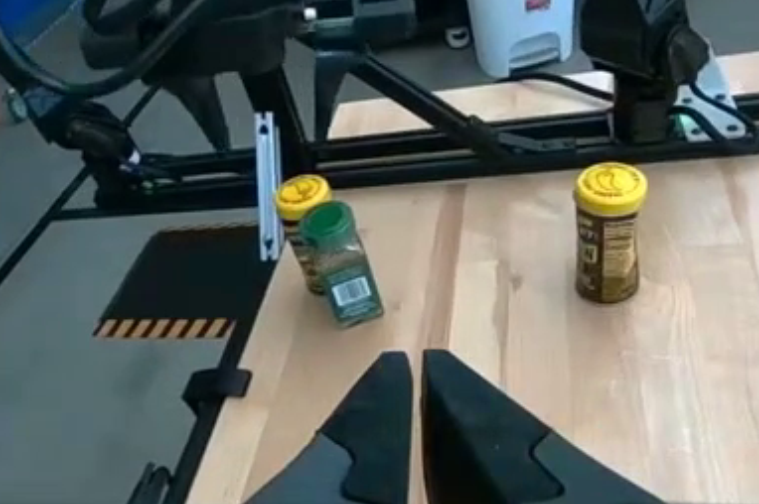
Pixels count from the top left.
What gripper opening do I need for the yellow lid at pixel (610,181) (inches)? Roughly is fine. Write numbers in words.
two inches
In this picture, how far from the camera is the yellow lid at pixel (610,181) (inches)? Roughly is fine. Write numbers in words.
eighteen inches
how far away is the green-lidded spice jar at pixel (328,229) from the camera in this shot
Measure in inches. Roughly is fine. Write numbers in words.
twenty inches
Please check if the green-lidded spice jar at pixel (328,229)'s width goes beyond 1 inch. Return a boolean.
true
